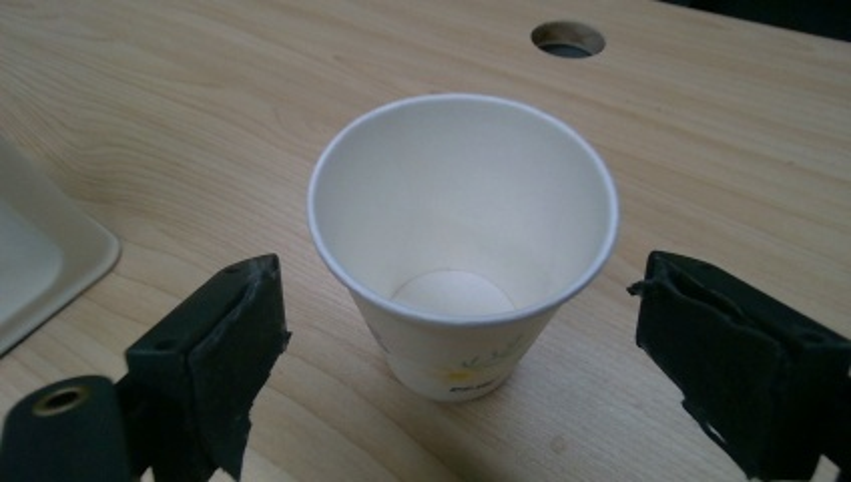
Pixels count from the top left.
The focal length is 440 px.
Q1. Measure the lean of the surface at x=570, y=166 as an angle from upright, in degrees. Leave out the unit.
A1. 9

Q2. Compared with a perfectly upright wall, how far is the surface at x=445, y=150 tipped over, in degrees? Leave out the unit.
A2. 9

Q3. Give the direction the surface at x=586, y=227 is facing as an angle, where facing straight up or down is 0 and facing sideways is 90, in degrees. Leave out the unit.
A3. 83

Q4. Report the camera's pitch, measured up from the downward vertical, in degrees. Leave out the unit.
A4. 37

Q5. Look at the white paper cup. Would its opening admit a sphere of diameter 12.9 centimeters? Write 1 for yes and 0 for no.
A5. 0

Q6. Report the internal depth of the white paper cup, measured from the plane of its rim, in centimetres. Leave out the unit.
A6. 8.2

